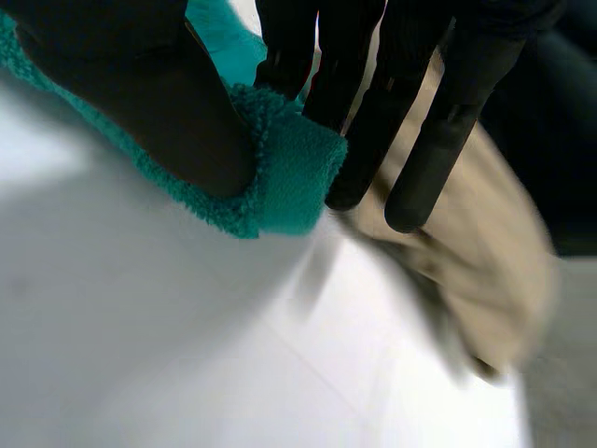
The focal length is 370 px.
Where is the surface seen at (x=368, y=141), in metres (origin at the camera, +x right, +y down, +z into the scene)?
(0.026, -0.028, 0.130)

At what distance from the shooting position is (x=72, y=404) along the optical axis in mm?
98

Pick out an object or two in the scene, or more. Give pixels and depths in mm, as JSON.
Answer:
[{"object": "beige garment", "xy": [476, 253], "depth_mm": 190}]

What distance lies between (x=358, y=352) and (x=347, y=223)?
0.266ft

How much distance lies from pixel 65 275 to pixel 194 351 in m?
0.05

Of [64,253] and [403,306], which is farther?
[403,306]

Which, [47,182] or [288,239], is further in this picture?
[288,239]

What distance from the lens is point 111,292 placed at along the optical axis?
0.12 metres

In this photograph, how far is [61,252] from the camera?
11.5cm

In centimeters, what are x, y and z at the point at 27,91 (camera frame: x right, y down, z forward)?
(-9.9, -4.8, 13.4)

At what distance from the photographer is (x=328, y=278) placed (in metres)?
0.19

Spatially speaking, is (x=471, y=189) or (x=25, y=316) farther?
(x=471, y=189)

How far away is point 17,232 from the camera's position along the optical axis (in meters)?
0.11

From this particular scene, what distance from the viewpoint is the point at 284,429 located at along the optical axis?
134 mm

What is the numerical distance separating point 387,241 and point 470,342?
75mm

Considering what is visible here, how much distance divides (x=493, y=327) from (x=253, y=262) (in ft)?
0.45

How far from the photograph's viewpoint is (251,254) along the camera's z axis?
167 mm

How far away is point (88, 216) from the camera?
12.7 cm
